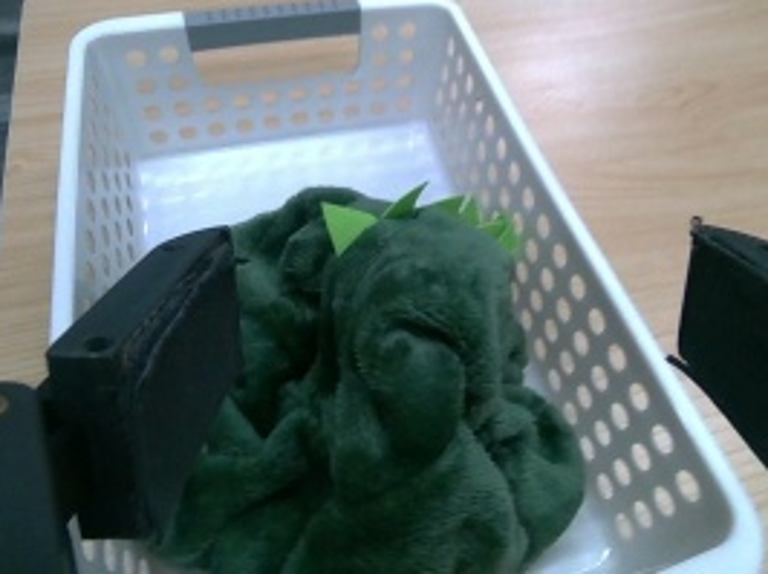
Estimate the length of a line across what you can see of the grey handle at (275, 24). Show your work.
True size ~ 7.8 cm
Endpoints: (186, 32), (358, 17)
Size in pixels = sqrt((358 - 186)**2 + (32 - 17)**2) = 173 px
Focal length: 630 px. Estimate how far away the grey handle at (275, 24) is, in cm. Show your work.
Depth = focal length * true size / size in pixels = 630 * 7.8 / 173 = 28.4 cm
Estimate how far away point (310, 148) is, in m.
0.33
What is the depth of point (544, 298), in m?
0.24
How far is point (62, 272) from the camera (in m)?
0.19
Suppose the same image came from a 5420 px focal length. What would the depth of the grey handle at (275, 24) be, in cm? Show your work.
Depth = focal length * true size / size in pixels = 5420 * 7.8 / 173 = 244.4 cm
